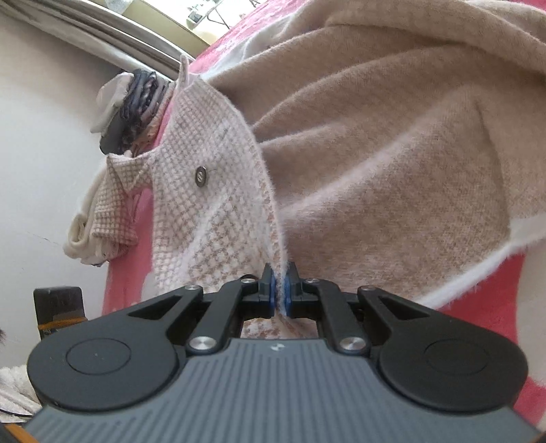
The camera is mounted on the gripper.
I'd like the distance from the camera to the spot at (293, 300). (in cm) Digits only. 9.8
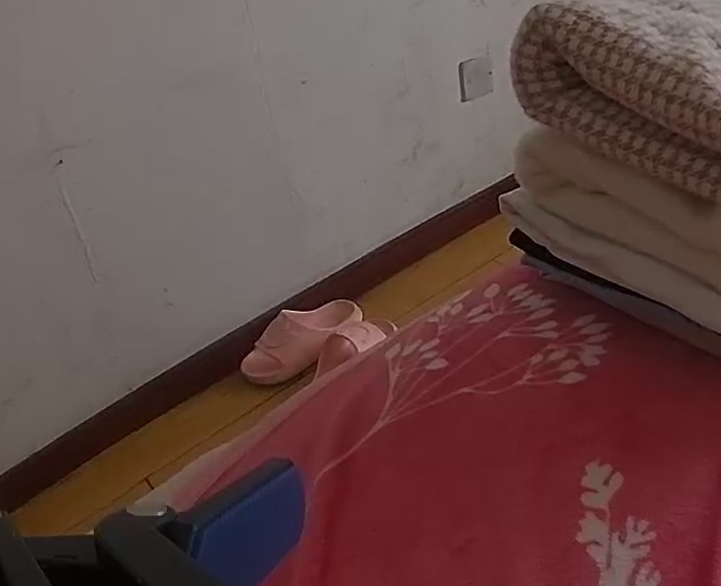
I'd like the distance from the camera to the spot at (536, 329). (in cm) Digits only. 60.6
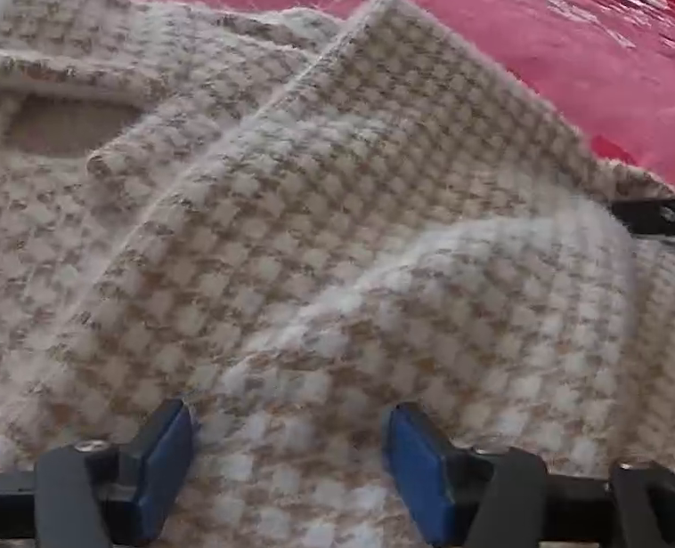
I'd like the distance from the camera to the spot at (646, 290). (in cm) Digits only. 24.7
